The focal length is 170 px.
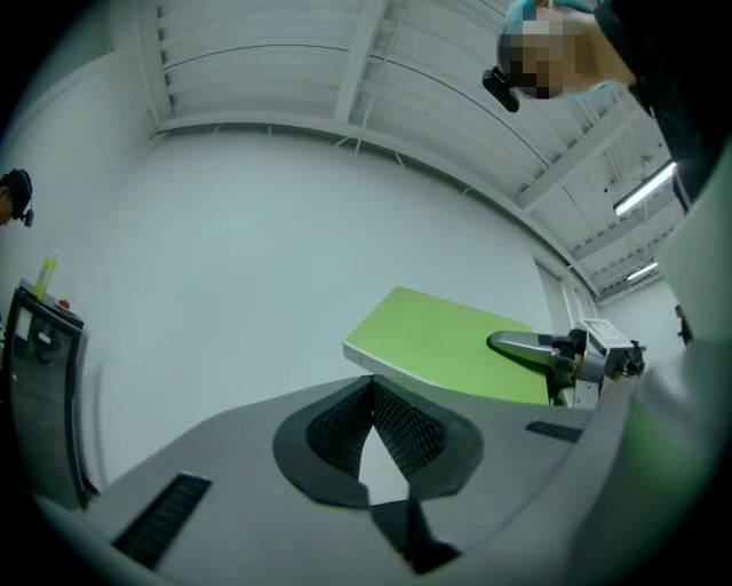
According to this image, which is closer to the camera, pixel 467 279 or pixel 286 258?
pixel 286 258

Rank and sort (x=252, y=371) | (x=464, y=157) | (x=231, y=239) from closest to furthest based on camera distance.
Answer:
(x=252, y=371), (x=231, y=239), (x=464, y=157)

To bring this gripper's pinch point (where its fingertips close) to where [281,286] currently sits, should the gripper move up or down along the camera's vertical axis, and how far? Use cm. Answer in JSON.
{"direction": "up", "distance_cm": 7.7}

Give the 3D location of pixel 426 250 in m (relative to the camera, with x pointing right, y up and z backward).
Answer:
(0.326, 0.248, -0.954)

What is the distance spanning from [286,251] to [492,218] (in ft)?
6.146

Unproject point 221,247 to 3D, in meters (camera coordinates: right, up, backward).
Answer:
(-0.647, 0.197, -0.602)

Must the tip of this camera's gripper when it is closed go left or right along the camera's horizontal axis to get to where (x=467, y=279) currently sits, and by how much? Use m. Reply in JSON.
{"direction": "right", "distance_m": 0.593}

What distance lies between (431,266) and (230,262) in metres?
0.980

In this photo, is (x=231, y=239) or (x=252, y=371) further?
(x=231, y=239)

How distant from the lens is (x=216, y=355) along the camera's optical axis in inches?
18.39

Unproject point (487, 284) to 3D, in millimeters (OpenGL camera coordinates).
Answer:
(797, 56, -1029)

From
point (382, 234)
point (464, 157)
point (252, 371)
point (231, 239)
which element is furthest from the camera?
point (464, 157)

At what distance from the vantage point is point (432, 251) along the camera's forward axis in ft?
3.179

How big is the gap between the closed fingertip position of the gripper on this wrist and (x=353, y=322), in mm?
577

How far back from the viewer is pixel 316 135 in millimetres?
1135

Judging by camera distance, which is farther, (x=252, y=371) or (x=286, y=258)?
(x=286, y=258)

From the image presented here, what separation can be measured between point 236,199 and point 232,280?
48.8 cm

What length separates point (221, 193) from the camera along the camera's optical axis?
0.688 metres

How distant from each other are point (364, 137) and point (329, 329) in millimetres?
1396

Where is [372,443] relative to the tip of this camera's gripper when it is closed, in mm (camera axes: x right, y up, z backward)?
(2, -501, -402)

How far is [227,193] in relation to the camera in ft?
2.291

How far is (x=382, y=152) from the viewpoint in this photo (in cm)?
127.7

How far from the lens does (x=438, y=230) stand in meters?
1.064

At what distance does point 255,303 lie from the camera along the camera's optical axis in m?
0.579

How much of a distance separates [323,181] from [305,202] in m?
0.226

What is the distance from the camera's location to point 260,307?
58.1 cm

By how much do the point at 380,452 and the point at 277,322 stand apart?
0.623 meters
